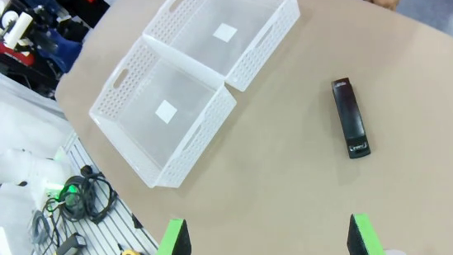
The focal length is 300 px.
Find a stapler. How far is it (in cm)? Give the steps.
Pixel: (351, 117)
Edges: (340, 79), (360, 157)
Size in pixels = sqrt((360 - 340)**2 + (157 - 79)**2) = 81 px
Real size ~ 11.9 cm
Depth = focal length * real size / size in pixels = 300 * 11.9 / 81 = 44.1 cm
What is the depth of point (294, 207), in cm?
44.5
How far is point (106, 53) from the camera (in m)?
0.78
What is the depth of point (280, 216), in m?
0.45
